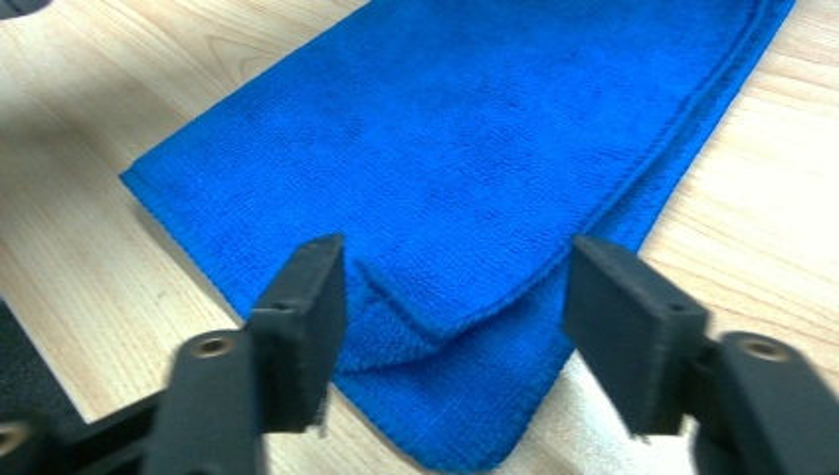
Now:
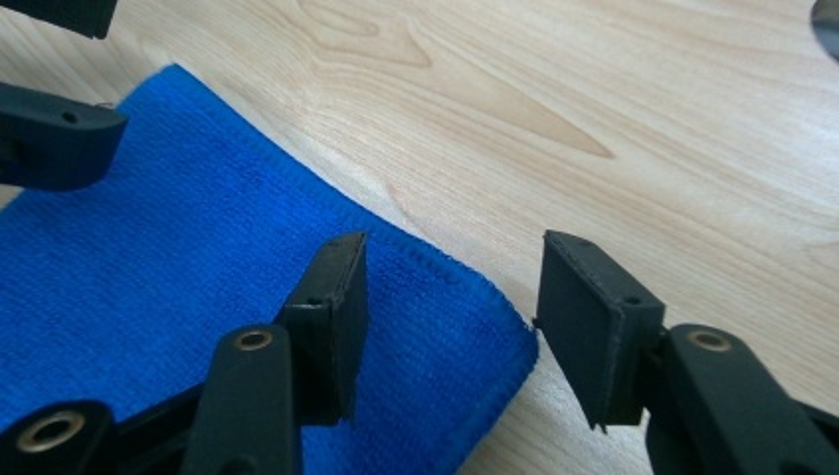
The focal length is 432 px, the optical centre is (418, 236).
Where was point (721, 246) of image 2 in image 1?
out of view
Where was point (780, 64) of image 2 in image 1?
out of view
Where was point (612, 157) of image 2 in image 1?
out of view
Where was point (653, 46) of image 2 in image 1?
out of view
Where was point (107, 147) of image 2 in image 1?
moved
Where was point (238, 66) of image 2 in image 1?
out of view
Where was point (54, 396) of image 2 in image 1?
out of view
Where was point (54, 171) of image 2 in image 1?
out of view
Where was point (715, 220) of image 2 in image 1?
out of view
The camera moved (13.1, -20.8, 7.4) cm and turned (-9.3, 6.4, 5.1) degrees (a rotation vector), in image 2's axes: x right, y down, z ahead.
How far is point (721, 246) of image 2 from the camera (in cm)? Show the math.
Same point in image 1: out of view, so can't triangulate
Depth by eye ≈ 13.2 cm
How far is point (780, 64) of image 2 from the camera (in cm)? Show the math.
Same point in image 1: out of view, so can't triangulate
Depth by eye ≈ 15.6 cm
